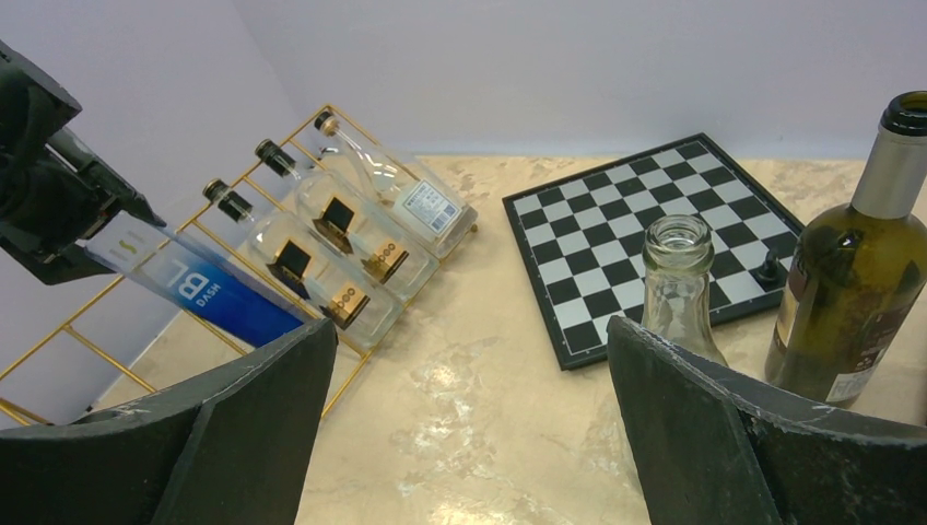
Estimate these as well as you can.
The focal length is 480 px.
measured fingertip distance to the racked wine bottle near (857, 276) (mm) ... 292
